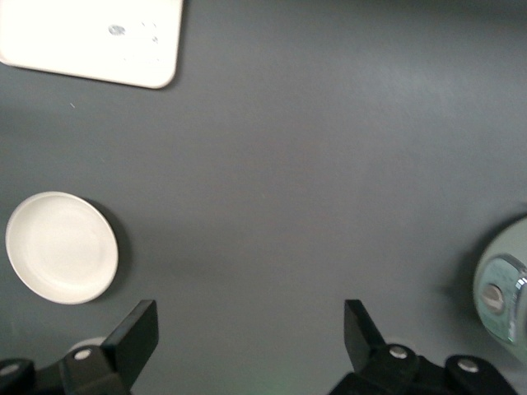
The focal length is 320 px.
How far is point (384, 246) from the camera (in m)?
0.533
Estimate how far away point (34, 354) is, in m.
0.614
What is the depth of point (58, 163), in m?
0.547
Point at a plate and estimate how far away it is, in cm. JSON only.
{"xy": [61, 244], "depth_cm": 56.6}
